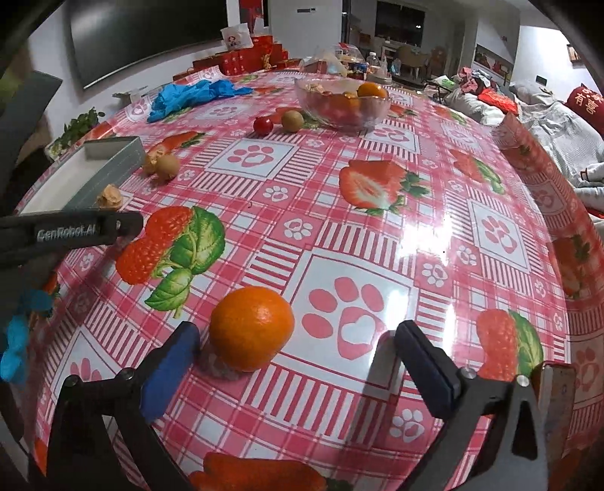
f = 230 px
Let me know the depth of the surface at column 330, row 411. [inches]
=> 3.5 in
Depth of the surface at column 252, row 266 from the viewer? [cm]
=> 13.7 cm
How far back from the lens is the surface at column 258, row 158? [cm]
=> 20.7 cm
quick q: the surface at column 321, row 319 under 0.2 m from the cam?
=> Yes
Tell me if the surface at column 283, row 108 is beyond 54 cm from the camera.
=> No
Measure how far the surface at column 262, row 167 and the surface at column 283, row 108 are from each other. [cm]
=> 17.0 cm
